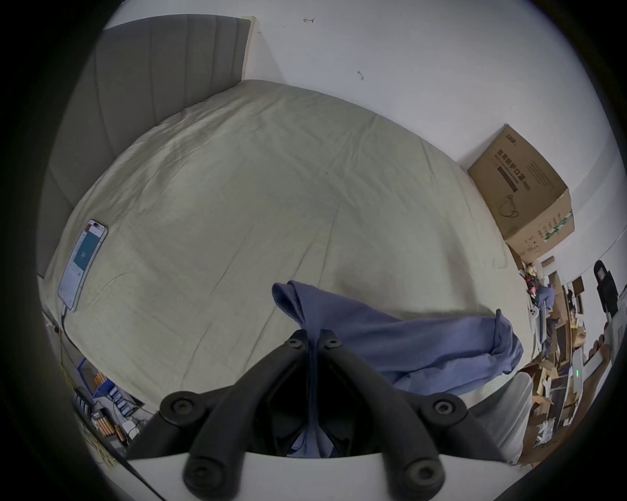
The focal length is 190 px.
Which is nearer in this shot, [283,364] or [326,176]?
[283,364]

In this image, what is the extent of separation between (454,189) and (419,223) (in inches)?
17.11

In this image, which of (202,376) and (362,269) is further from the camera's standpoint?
(362,269)

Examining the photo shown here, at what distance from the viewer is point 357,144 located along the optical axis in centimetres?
47.1

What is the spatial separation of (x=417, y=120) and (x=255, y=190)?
104.9cm

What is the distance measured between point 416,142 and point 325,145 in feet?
2.084

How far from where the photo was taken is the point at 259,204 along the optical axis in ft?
0.895

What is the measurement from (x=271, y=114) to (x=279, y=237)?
17.16 inches

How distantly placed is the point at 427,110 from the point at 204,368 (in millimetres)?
1291

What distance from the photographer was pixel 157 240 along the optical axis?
198 millimetres

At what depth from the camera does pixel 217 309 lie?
0.187 metres

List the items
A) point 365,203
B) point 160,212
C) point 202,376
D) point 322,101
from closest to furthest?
point 202,376 → point 160,212 → point 365,203 → point 322,101

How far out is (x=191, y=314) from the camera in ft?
0.571

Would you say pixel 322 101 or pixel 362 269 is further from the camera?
pixel 322 101

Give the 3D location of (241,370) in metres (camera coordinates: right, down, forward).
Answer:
(-0.078, 0.128, 0.163)

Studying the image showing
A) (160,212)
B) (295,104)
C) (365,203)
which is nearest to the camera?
(160,212)

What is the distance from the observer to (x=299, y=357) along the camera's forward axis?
80 mm

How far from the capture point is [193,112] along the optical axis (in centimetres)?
37.8

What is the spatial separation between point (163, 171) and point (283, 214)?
257 mm

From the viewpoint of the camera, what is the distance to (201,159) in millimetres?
287

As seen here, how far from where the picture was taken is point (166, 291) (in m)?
0.174

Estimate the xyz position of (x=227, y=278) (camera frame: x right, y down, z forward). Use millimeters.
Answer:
(-105, 34, 207)

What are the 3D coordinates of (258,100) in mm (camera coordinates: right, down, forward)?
(-197, -536, 494)
